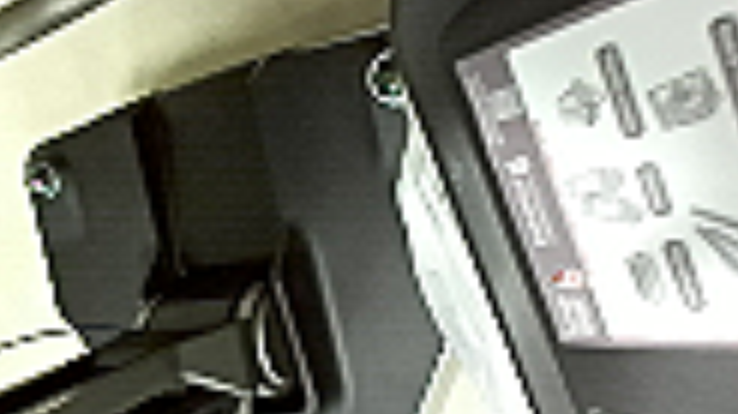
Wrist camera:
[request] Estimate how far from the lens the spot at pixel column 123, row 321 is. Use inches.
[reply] Its depth is about 29.3 inches.
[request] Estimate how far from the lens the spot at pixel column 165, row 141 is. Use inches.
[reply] Its depth is about 28.1 inches.
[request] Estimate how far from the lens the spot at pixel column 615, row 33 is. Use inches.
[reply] Its depth is about 7.2 inches.
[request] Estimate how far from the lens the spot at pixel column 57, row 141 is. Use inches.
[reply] Its depth is about 29.1 inches.
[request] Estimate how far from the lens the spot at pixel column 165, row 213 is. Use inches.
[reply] Its depth is about 28.0 inches.
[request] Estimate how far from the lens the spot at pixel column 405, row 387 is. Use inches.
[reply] Its depth is about 23.3 inches.
